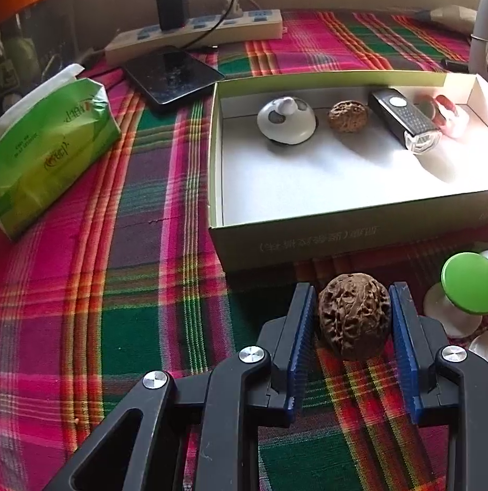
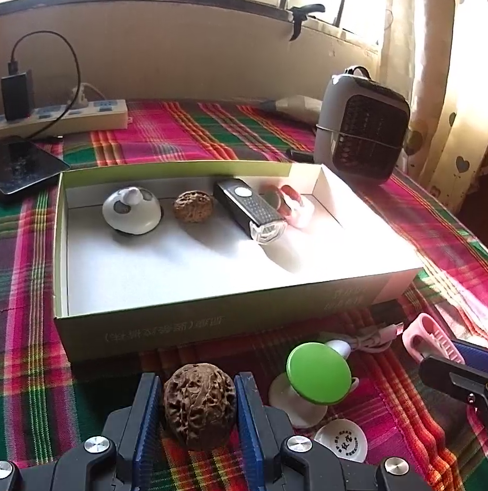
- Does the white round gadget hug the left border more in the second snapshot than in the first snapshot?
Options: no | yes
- yes
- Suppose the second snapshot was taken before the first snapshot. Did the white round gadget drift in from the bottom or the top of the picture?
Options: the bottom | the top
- the bottom
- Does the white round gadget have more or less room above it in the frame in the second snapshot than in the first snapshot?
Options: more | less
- more
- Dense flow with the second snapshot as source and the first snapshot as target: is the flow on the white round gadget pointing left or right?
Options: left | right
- right
